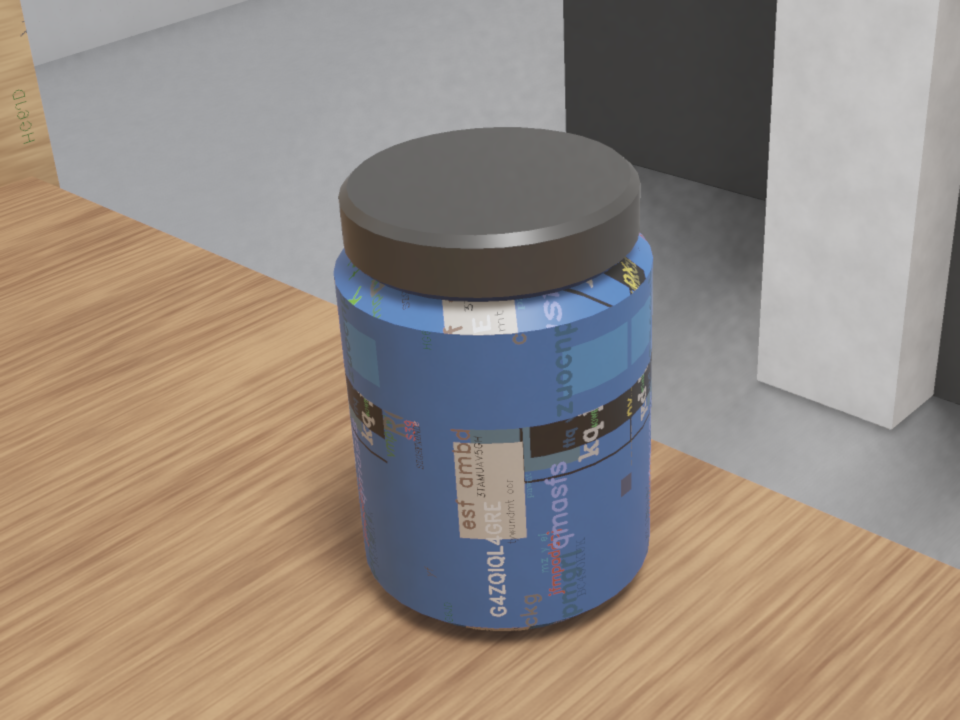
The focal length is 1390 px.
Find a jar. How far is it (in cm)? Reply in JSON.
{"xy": [498, 372], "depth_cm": 28.7}
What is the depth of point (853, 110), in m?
1.583
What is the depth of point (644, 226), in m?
2.300
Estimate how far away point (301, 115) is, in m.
2.873
